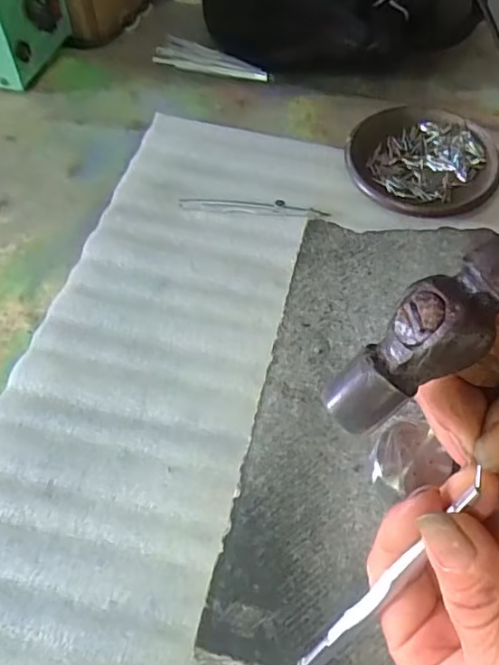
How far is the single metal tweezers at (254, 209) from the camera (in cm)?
40.4
